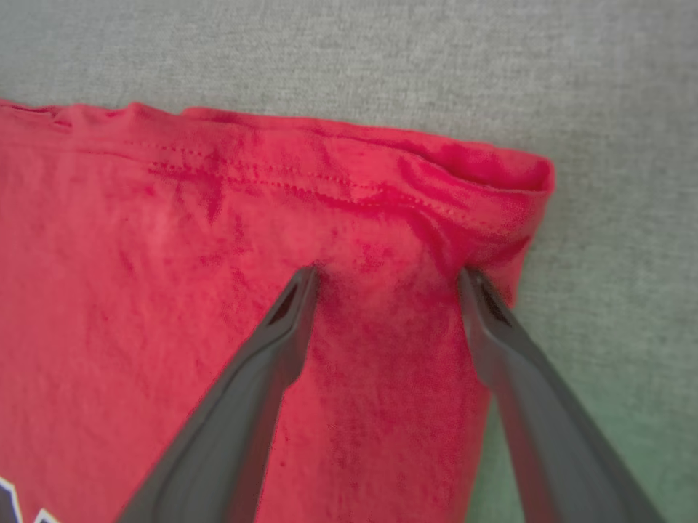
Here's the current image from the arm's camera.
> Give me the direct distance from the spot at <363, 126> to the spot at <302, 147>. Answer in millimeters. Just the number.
19
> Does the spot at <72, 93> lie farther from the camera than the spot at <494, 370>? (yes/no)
yes
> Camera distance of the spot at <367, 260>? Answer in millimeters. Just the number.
101
